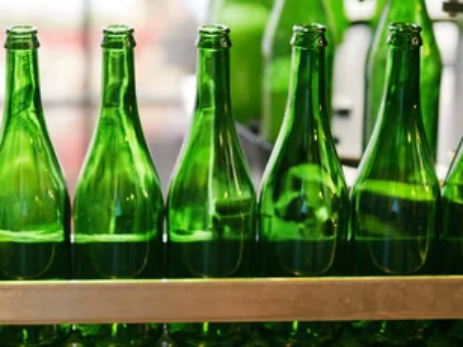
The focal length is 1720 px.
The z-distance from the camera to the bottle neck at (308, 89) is 1.71 m.
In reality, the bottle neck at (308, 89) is 0.03 m wide.
